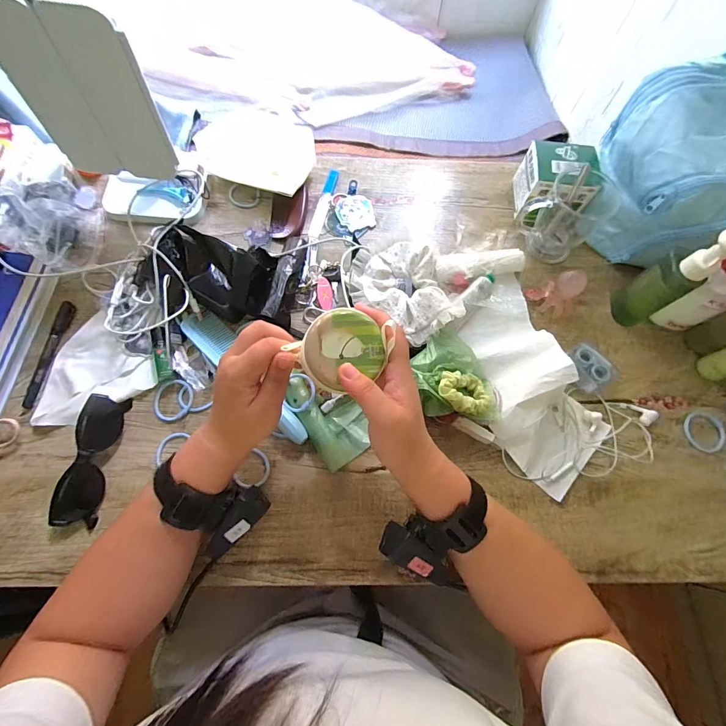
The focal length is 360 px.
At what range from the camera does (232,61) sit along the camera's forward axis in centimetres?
79.9

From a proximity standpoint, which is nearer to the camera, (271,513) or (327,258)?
(271,513)

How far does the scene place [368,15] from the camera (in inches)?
35.26

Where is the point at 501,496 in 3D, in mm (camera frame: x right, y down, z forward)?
(160, 154, 421)

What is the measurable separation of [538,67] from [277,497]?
1196mm

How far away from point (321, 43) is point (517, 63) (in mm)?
525

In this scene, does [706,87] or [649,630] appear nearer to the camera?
[706,87]

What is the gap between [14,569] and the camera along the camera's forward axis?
0.386 m

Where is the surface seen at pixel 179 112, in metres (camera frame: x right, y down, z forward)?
(-0.366, -0.500, 0.730)

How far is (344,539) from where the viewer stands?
0.400 meters

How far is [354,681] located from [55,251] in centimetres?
54.5

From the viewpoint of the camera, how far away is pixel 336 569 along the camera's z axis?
1.278 ft

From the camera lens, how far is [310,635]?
380mm

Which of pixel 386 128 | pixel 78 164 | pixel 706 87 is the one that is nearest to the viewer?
pixel 706 87

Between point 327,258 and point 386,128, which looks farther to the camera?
point 386,128

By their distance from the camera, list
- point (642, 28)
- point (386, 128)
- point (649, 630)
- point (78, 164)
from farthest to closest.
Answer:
point (649, 630) → point (386, 128) → point (642, 28) → point (78, 164)

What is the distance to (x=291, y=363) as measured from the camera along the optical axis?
0.310 meters

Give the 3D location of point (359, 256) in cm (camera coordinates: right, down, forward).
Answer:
(-0.5, -13.6, 46.7)

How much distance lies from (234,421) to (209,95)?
80.3 centimetres

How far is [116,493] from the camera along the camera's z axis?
1.337 feet

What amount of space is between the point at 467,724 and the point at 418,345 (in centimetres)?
32.7

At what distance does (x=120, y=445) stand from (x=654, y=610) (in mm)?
1447

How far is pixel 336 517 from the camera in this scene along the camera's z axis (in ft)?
1.337
